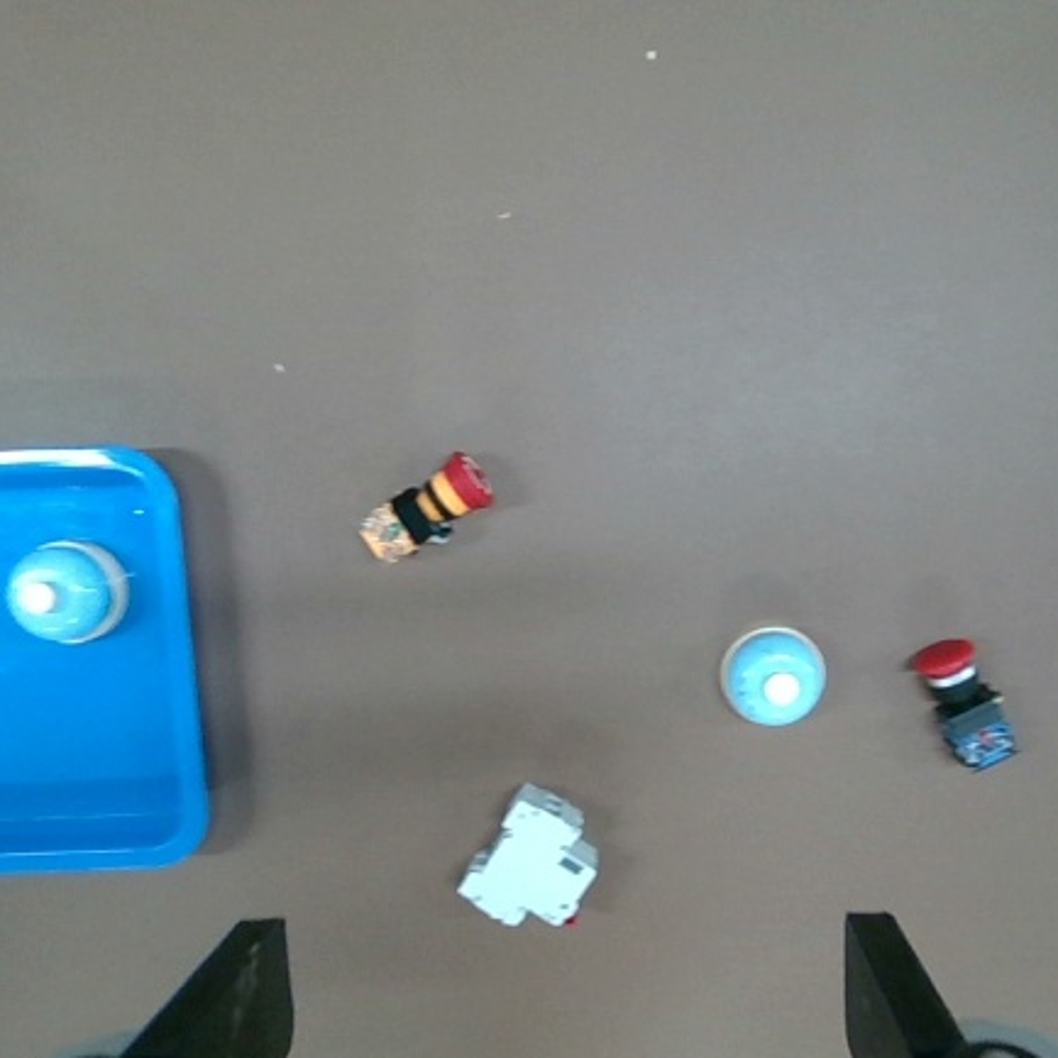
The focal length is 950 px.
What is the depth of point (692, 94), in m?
0.564
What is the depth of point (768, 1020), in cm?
64.4
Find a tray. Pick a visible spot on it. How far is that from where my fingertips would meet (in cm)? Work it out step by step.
Where the fingertips would meet: at (566, 934), depth ≈ 16.4 cm
Tray: at (28, 756), depth ≈ 61.2 cm
Ahead = object depth - fingertip depth = 61.2 - 16.4 = 44.8 cm
Right of the fingertips ≈ -38.1 cm
Down from the fingertips ≈ 4.9 cm
Total distance = √(ahead² + right² + down²) = √(44.8² + (-38.1)² + 4.9²) = 59.0 cm
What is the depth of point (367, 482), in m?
0.593
